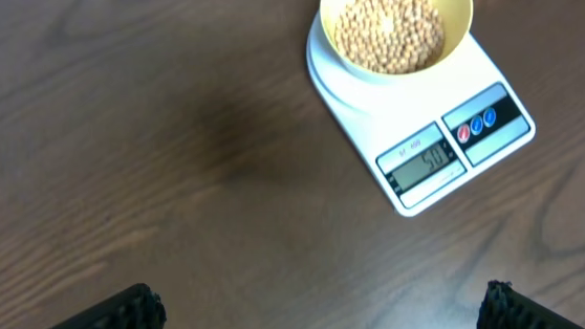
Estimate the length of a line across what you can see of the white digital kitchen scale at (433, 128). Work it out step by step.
True size ≈ 15.2 cm
Edge pixels: (344, 130), (477, 43)
Size in pixels = sqrt((477 - 344)^2 + (130 - 43)^2) = 159 px
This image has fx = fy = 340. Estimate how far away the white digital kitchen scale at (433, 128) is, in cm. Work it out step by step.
Depth = focal length * true size / size in pixels = 340 * 15.2 / 159 = 32.5 cm
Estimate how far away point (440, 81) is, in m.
0.316
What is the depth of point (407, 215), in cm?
30.7
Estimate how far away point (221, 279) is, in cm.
31.8
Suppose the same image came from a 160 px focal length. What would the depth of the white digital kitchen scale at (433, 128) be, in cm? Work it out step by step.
Depth = focal length * true size / size in pixels = 160 * 15.2 / 159 = 15.3 cm
